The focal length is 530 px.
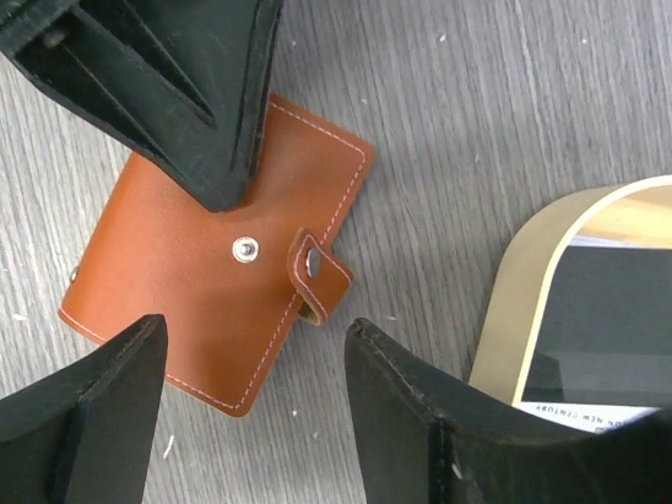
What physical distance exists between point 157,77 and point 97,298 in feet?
0.272

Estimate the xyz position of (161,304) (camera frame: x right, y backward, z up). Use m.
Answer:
(-0.059, -0.172, -0.018)

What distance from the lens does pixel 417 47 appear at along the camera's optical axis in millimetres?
197

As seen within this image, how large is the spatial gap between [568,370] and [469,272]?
4.6cm

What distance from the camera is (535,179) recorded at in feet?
0.666

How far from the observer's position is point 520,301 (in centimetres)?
17.2

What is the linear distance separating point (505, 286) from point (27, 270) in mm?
173

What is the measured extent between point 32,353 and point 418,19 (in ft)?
0.623

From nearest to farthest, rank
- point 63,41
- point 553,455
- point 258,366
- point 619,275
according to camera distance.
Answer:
point 553,455 < point 63,41 < point 258,366 < point 619,275

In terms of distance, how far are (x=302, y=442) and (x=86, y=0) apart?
0.162m

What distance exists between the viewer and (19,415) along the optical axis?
2.86 inches

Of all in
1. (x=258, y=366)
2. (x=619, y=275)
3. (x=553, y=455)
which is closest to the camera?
(x=553, y=455)

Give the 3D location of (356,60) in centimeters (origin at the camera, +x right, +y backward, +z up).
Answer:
(0.7, -19.5, 6.9)

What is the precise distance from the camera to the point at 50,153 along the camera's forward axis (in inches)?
7.33

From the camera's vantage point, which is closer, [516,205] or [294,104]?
[294,104]

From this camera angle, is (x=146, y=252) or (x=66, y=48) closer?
(x=66, y=48)

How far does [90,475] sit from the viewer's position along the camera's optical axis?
78 mm

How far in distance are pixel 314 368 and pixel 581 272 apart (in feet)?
0.320

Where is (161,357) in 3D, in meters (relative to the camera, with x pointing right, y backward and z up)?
(-0.046, -0.135, -0.028)

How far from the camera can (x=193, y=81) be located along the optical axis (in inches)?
5.24

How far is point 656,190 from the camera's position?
0.175m

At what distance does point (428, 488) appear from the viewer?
7.6cm
